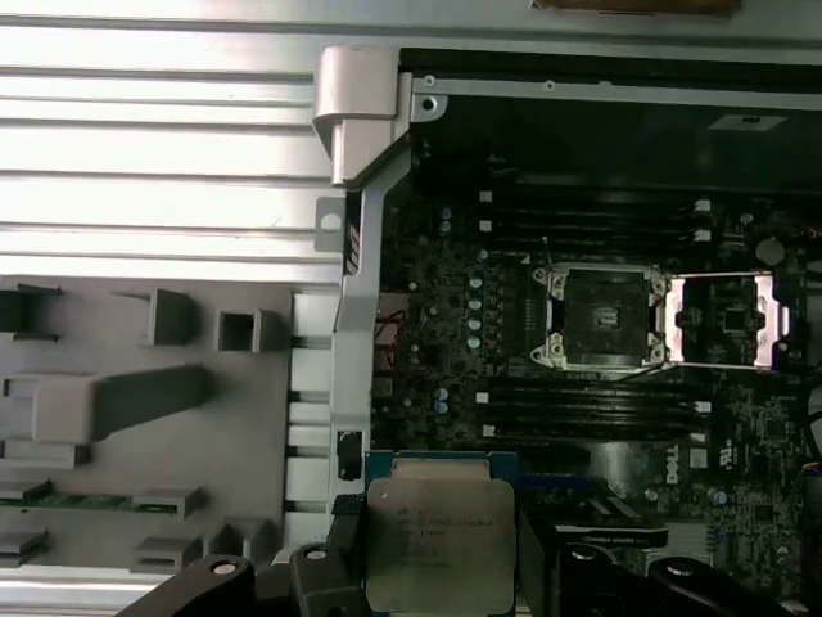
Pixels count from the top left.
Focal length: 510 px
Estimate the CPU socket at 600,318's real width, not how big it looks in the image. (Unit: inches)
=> Looks like 3.1 inches.
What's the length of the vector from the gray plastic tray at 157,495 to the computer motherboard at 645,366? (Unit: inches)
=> That's roughly 13.7 inches.
